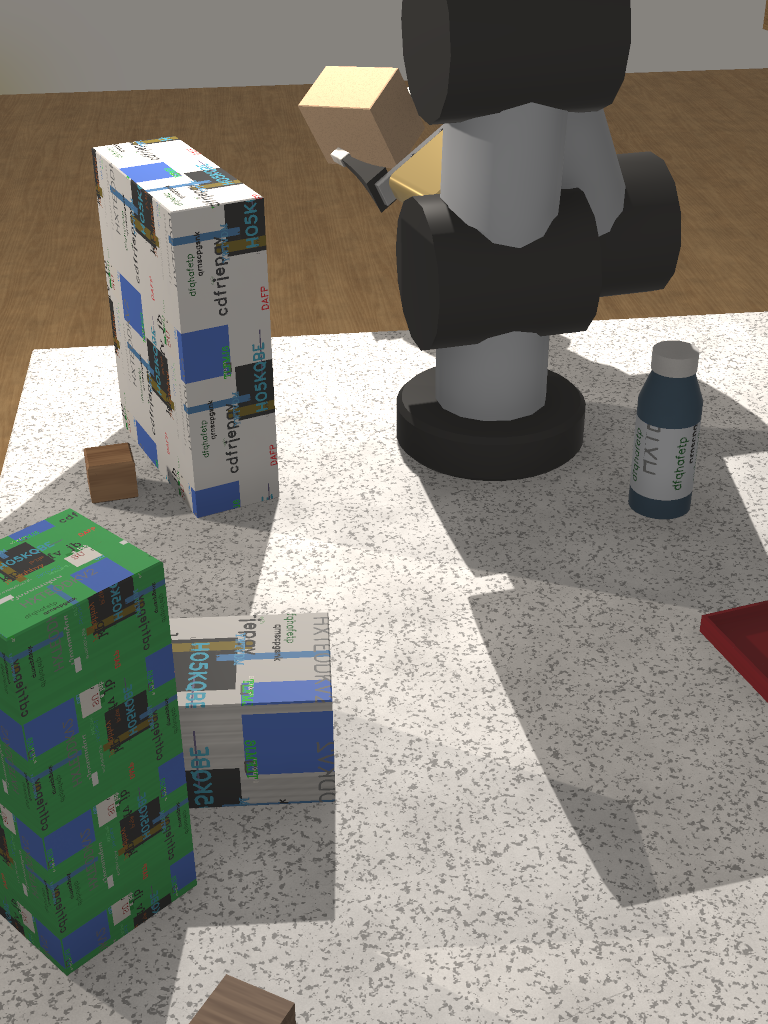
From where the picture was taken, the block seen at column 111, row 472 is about 37.4 in away.
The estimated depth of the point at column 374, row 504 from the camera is 37.6 in.
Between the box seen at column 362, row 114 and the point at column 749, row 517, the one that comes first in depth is the point at column 749, row 517.
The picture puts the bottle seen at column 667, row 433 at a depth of 35.5 in.
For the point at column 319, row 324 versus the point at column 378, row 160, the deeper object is the point at column 319, row 324.
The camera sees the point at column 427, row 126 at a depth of 177.2 in.
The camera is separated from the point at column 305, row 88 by 194.6 in.
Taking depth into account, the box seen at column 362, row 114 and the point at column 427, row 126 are 134.9 in apart.
